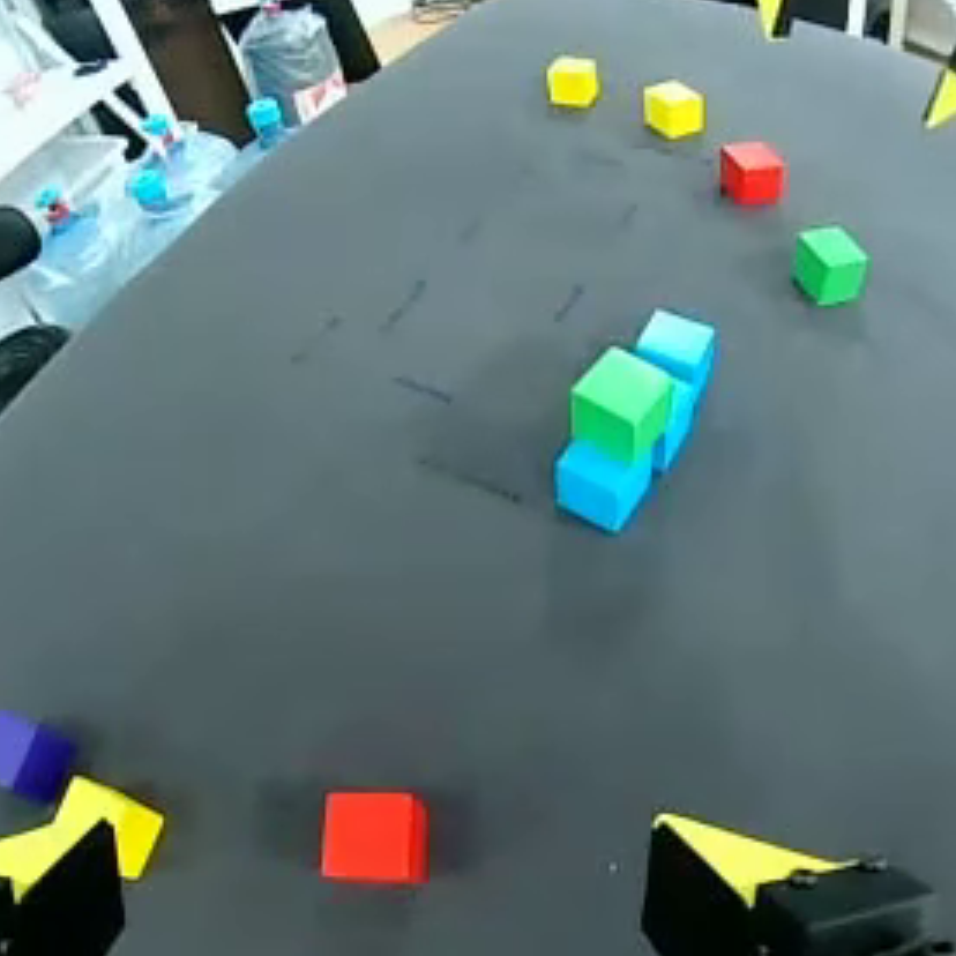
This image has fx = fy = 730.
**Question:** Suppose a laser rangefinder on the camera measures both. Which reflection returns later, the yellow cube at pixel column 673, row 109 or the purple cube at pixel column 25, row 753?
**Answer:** The yellow cube

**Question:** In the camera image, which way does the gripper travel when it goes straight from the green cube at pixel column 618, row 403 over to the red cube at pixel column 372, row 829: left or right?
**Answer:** Left

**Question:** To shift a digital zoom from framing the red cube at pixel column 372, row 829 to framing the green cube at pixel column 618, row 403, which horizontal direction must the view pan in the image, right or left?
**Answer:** Right

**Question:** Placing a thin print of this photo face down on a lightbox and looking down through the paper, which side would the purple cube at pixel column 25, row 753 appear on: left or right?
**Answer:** Right

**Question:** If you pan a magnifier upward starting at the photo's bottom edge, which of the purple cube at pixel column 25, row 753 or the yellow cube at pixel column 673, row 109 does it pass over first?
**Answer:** The purple cube

